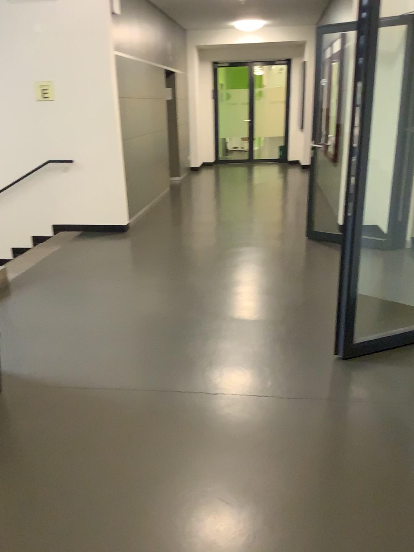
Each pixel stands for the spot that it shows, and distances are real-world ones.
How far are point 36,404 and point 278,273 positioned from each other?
8.53 feet

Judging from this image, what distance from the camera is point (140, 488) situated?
2.06 meters

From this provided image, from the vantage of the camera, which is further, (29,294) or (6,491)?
(29,294)

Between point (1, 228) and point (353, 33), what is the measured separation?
3.62m

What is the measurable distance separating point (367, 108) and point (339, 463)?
5.67ft

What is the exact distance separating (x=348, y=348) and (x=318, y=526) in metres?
1.35

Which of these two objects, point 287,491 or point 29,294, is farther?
point 29,294

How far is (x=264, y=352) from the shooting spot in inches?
125

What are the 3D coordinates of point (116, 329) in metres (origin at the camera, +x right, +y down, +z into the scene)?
(-0.64, 0.38, 3.54)

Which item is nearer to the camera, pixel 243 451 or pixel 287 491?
pixel 287 491

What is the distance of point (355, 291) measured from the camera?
3.77 m

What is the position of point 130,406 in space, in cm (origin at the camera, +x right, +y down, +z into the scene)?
(-40, 69, 263)

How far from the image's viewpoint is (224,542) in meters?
1.80

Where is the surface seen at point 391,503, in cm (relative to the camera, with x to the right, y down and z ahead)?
(72, 89, 197)

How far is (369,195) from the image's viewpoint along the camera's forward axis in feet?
11.7

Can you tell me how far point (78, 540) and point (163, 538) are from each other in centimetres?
31

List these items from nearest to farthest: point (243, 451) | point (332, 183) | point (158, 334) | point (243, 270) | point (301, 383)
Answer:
1. point (243, 451)
2. point (301, 383)
3. point (158, 334)
4. point (332, 183)
5. point (243, 270)

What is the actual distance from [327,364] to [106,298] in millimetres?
1935

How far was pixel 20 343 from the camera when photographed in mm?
3373

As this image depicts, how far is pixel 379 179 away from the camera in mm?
3495

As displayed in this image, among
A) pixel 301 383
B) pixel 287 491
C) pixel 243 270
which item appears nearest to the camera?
pixel 287 491

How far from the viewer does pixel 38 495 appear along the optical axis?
203cm

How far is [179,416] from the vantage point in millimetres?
2542
